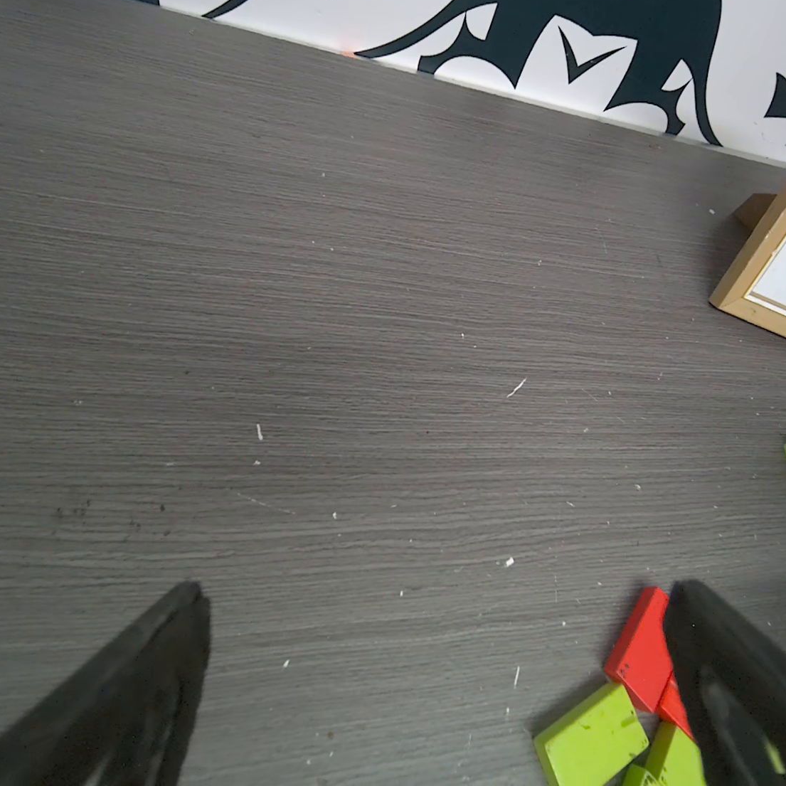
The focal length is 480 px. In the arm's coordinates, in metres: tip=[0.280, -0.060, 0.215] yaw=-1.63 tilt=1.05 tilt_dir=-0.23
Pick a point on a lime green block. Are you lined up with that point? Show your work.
Lime green block: at (595, 740)
Spot straight below the gripper: (326, 640)
Error right in the picture ≈ 0.149 m
Error up in the picture ≈ -0.043 m
Picture right, in the arm's axes = (cos(yaw), sin(yaw)) = (cos(-1.63), sin(-1.63)) = (-0.059, -0.998)
Picture up, in the arm's axes = (-sin(yaw), cos(yaw)) = (0.998, -0.059)
Move = error right · picture right + error up · picture up = 0.149 · (-0.059, -0.998) + (-0.043) · (0.998, -0.059) = (-0.052, -0.146) m
Target = tip + move = (0.280, -0.060) + (-0.052, -0.146) = (0.228, -0.206) m
Length of the move = √((-0.052)² + (-0.146)²) = 0.155 m
Lined up (within 0.02 m)? 0.155 ≥ 0.02, so no
